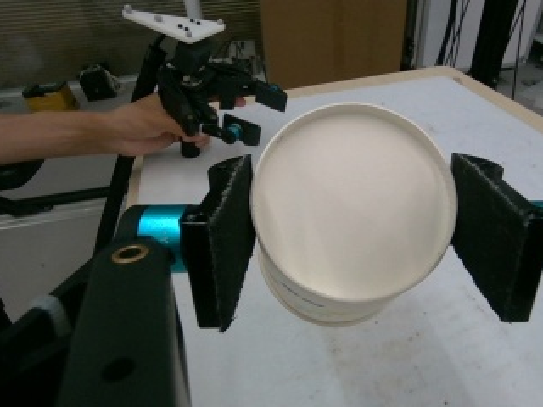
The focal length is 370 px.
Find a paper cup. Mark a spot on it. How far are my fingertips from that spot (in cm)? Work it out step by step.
Where the fingertips would meet: pixel (351, 224), depth ≈ 11.2 cm
Paper cup: pixel (353, 199), depth ≈ 10.1 cm
Forward = object depth - fingertip depth = 10.1 - 11.2 = -1.1 cm
Right of the fingertips ≈ 0.0 cm
Down from the fingertips ≈ -0.8 cm
Distance = sqrt(forward^2 + right^2 + down^2) = sqrt((-1.1)^2 + 0.0^2 + (-0.8)^2) = 1.4 cm
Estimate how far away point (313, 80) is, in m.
1.81
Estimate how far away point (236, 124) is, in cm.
36.8
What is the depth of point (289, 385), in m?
0.24
